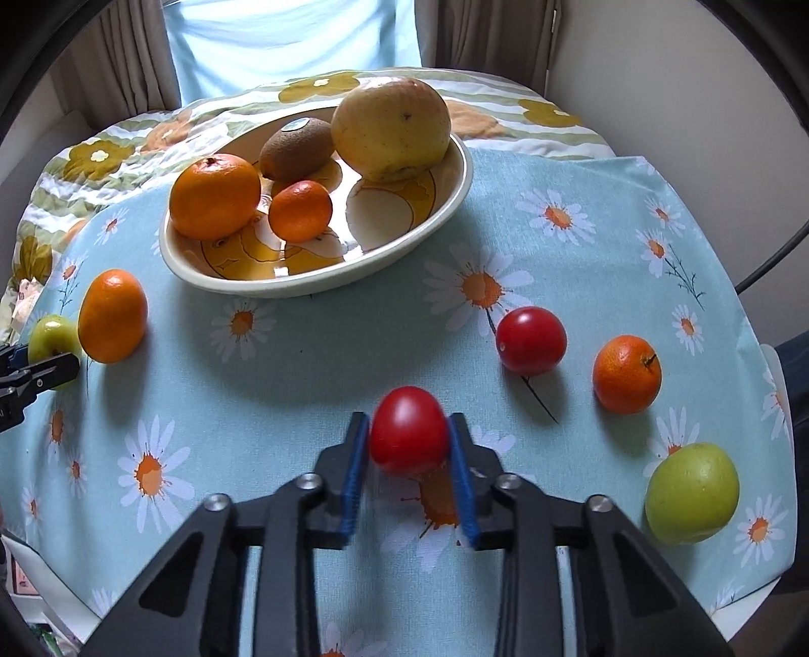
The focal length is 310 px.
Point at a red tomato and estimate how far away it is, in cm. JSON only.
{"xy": [408, 443], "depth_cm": 10.2}
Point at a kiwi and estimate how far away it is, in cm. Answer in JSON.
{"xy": [302, 147], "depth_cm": 16.7}
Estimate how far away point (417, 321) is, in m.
0.149
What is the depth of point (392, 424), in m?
0.105
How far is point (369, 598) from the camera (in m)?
0.095
